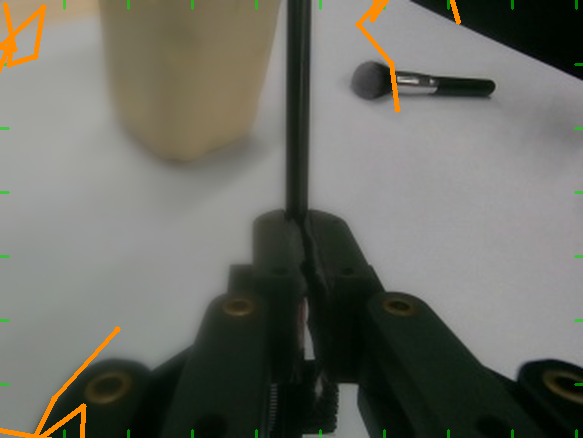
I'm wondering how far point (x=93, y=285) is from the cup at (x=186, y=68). about 0.118m
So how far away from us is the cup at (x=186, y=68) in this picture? about 0.197m
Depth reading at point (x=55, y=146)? about 0.236m
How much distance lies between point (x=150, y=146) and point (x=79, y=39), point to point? about 0.156m
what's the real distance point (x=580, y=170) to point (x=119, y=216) about 0.396m
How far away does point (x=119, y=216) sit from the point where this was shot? about 0.216m
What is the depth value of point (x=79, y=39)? about 0.316m
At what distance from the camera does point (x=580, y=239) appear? about 0.311m
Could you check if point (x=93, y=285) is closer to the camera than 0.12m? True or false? false
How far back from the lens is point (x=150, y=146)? about 0.243m
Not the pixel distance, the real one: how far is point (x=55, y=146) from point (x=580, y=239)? about 0.375m
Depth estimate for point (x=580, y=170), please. about 0.379m
